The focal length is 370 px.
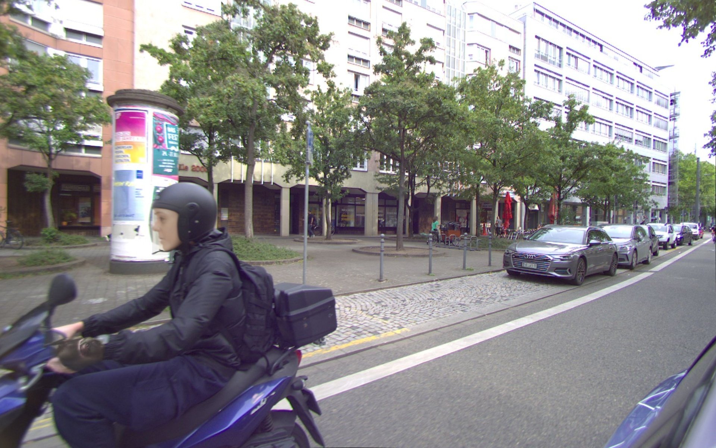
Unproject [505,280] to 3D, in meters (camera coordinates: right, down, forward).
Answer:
(3.82, 1.48, 9.31)

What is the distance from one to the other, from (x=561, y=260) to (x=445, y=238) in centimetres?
1188

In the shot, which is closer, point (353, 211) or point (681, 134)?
point (353, 211)

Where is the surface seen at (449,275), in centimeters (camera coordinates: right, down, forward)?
(249, 138, 954)

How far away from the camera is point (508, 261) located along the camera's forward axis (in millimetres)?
10069

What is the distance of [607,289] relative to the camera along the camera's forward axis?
8544 mm

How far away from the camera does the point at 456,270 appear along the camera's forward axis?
1038cm

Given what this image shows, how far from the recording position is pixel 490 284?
877 centimetres

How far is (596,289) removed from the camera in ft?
28.1

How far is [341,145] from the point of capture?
51.4 feet

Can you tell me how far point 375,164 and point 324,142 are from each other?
311 inches

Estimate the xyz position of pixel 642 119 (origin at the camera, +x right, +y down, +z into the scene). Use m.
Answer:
(40.11, -13.36, 51.39)

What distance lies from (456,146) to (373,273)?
1200cm

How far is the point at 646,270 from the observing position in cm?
1221

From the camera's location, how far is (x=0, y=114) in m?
8.62

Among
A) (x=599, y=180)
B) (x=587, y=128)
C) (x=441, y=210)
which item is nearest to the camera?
(x=599, y=180)

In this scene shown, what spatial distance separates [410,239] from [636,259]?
11.9 metres

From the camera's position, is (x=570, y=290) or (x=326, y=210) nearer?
(x=570, y=290)

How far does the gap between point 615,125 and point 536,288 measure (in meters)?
50.5

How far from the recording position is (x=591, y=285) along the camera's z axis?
9230 millimetres

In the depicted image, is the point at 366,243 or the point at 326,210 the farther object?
the point at 326,210

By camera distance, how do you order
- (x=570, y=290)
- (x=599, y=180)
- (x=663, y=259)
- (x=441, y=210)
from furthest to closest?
(x=441, y=210) > (x=599, y=180) > (x=663, y=259) > (x=570, y=290)

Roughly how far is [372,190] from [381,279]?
64.6 ft
